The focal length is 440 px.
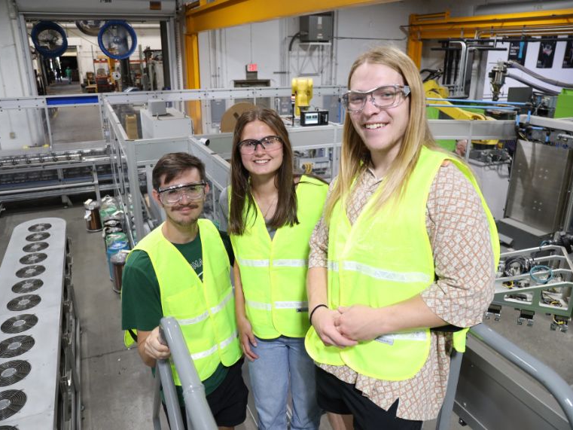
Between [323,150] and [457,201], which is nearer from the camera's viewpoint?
[457,201]

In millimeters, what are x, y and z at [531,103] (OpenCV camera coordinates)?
(3250, -1475, 5752)

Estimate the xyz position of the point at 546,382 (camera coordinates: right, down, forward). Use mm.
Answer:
(715, 462, 1195)

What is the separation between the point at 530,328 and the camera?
4.44 m

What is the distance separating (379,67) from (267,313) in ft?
3.31

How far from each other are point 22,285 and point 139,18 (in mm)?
8144

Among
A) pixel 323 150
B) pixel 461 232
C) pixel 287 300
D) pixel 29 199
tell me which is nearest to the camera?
pixel 461 232

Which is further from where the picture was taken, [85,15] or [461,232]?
[85,15]

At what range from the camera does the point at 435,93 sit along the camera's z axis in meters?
8.63

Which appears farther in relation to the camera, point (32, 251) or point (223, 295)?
point (32, 251)

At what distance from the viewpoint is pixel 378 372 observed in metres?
1.18

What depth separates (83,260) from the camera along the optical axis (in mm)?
5970

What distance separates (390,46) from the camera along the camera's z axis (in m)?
1.12

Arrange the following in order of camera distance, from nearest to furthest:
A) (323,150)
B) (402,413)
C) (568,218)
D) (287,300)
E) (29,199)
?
(402,413)
(287,300)
(568,218)
(323,150)
(29,199)

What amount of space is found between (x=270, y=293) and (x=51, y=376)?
1514 millimetres

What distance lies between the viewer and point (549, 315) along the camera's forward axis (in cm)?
473

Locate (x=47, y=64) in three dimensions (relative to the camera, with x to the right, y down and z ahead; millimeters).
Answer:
(-13207, -8308, 24025)

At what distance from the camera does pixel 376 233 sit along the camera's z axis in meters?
1.12

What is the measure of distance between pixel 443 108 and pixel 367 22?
5.77 m

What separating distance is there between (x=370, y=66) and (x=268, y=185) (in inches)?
27.6

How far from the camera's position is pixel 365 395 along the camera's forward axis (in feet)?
4.05

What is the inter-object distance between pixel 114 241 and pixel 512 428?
4645mm

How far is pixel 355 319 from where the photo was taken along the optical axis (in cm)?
114
